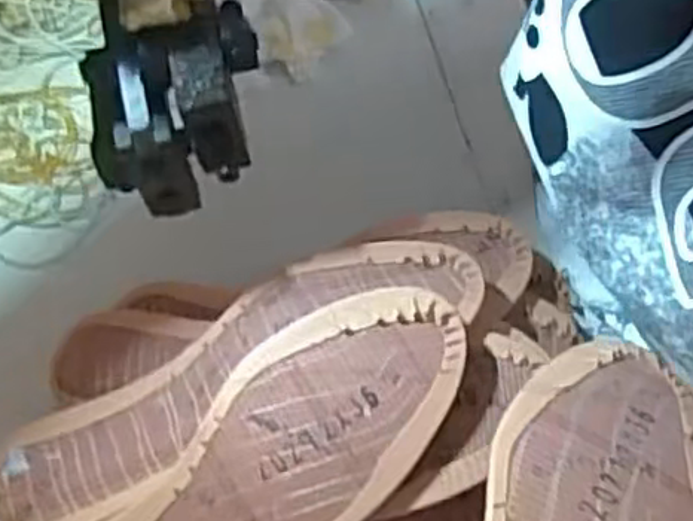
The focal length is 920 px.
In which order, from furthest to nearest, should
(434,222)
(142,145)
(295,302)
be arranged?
1. (434,222)
2. (295,302)
3. (142,145)

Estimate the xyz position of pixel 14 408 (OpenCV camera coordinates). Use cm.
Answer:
(-16.0, 7.3, 46.9)

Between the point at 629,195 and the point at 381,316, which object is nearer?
the point at 629,195

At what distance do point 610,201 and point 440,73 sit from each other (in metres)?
0.285

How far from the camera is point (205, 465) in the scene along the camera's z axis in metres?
0.368

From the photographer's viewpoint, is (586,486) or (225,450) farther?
(225,450)

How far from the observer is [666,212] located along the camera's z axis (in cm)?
27.5

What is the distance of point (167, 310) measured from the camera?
46.4 cm

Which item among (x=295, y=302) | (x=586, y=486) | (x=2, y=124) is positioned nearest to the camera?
(x=586, y=486)

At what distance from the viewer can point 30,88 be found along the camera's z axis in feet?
1.808

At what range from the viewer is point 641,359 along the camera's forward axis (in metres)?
0.332

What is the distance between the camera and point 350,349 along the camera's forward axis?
372mm

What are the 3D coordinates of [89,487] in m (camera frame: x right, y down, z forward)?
(-0.107, 0.096, 0.401)

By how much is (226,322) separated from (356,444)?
8.2cm

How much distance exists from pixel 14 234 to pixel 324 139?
173mm

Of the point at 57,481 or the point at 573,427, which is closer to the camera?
the point at 573,427

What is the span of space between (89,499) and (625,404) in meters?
0.228

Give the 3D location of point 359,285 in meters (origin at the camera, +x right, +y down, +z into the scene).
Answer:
(0.006, 0.011, 0.405)

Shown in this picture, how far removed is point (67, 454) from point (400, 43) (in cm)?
30.1

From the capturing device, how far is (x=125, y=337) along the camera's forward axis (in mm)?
448

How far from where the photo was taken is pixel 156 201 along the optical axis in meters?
0.377

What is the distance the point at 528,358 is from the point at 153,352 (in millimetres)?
173

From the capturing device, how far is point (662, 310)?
274 millimetres
